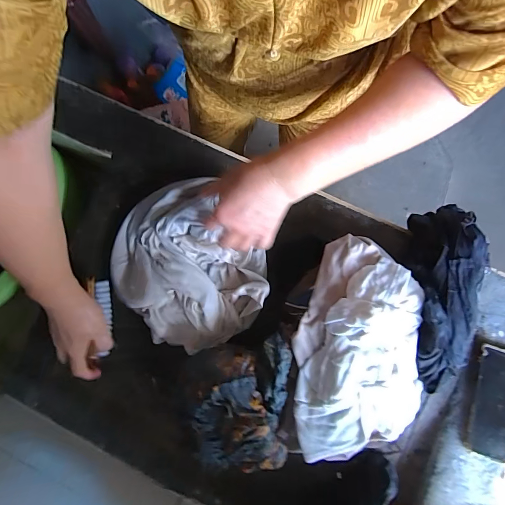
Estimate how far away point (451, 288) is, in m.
0.426
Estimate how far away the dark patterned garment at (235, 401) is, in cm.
46.3
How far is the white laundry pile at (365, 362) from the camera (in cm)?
43.5
